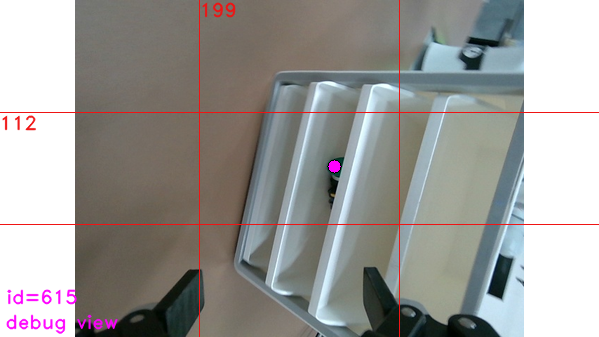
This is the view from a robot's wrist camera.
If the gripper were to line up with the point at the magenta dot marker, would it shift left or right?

Right.

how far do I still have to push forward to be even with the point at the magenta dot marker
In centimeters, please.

Approx. 20.4cm.

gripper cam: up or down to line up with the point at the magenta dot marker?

Up.

